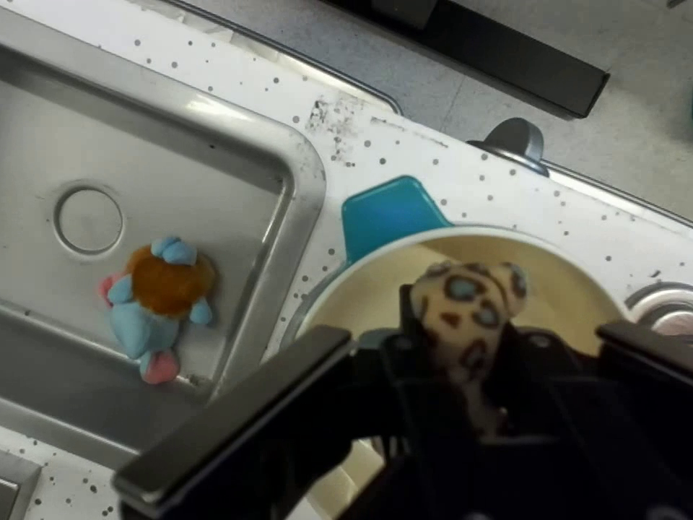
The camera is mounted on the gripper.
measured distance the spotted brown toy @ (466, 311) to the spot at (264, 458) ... 6.5 centimetres
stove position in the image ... no stove in this image
